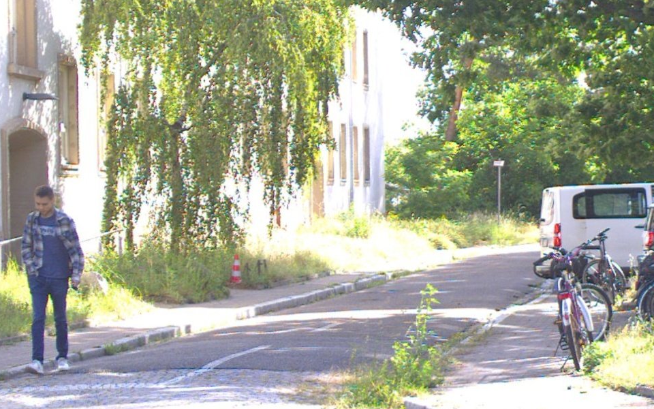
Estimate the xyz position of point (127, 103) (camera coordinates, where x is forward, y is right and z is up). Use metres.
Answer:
(47.65, -4.06, 2.03)

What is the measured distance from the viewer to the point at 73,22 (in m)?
43.2

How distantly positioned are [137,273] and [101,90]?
30.3ft

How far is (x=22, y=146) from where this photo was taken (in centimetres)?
3988

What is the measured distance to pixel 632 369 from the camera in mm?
18990

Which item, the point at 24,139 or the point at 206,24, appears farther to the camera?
the point at 206,24

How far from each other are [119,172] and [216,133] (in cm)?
231

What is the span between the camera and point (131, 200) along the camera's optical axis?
43447 millimetres

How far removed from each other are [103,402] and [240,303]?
58.2 feet

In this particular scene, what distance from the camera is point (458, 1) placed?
3047cm

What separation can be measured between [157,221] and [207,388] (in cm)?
2302

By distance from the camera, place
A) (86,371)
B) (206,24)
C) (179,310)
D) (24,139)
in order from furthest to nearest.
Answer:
(206,24) → (24,139) → (179,310) → (86,371)

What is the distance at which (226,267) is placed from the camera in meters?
38.5

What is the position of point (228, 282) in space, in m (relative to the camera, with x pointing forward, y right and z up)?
(37.97, -1.60, -1.25)

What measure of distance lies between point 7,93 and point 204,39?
15.9 feet

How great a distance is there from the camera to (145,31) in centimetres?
4483

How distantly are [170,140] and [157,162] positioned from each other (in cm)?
51

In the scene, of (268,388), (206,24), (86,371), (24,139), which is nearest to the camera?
(268,388)

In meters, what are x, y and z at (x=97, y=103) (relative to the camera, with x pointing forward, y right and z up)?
(44.79, -4.38, 1.92)

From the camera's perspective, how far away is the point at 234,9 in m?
42.4

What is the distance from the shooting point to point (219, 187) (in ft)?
146

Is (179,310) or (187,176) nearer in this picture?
(179,310)

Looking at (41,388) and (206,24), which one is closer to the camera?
(41,388)
